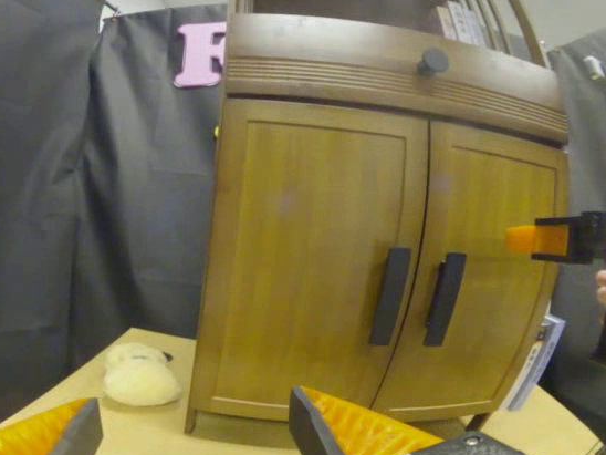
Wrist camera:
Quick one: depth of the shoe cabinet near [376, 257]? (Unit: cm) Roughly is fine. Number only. 43
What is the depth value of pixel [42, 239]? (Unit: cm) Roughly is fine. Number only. 83
